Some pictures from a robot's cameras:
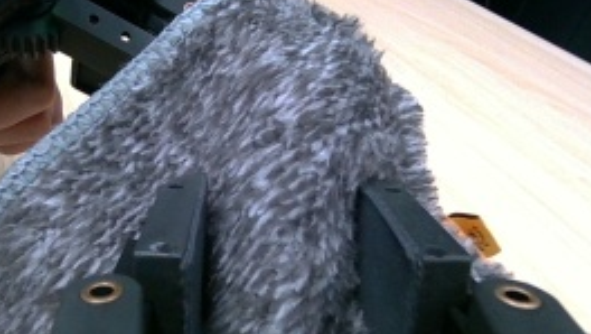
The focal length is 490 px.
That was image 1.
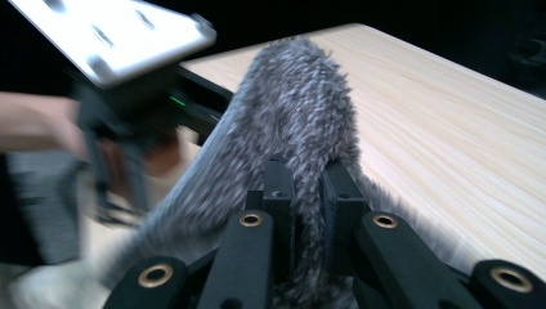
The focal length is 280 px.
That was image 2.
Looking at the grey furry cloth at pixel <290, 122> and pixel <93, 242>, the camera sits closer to the grey furry cloth at pixel <290, 122>.
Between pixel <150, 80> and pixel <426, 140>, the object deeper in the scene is pixel <426, 140>.
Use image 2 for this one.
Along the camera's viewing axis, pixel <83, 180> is 30.9 centimetres out.
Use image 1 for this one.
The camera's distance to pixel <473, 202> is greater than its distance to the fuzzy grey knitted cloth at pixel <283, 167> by 20.2 centimetres.
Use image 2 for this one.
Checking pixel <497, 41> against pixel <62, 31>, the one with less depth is pixel <62, 31>.
